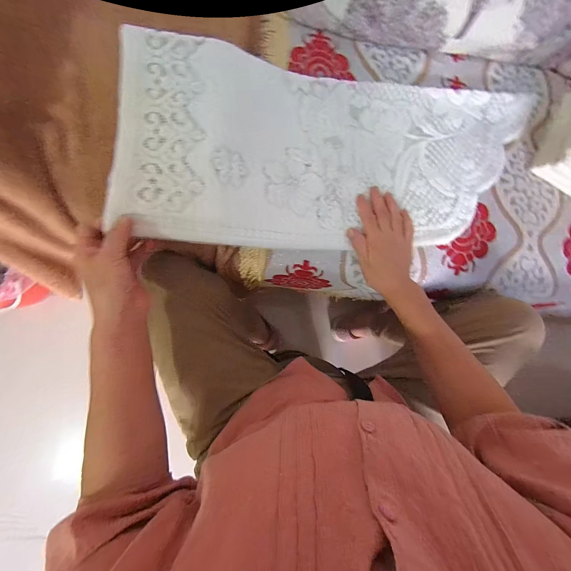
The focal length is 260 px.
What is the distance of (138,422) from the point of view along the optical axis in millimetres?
294

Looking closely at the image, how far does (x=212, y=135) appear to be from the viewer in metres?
0.375

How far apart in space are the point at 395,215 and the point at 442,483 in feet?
1.230

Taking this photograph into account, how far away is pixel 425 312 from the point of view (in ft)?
1.289

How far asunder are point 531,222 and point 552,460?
0.476m

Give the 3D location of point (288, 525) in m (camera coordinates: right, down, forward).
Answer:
(0.002, 0.166, 0.179)

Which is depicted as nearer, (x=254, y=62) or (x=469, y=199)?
(x=254, y=62)

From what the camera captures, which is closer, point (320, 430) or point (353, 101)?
point (320, 430)

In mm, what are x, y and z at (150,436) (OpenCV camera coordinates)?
(-158, 178, 303)

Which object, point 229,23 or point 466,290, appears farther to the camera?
point 466,290

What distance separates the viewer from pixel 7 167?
0.990ft

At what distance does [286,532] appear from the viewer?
0.175 meters

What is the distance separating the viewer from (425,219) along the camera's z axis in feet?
1.541

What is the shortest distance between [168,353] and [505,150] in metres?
0.741

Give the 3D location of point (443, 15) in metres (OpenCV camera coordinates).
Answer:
(0.270, -0.463, 0.441)

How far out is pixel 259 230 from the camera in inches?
15.69

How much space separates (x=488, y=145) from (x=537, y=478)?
56.2 cm

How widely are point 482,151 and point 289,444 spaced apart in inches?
24.44

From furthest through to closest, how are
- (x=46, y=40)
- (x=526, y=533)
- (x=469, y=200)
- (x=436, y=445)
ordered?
(x=469, y=200) → (x=46, y=40) → (x=436, y=445) → (x=526, y=533)

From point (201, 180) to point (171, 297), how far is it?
18.1 cm

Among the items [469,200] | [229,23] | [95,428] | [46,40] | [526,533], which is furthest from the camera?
[469,200]

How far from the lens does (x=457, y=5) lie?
429 mm

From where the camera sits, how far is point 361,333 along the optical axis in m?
0.795
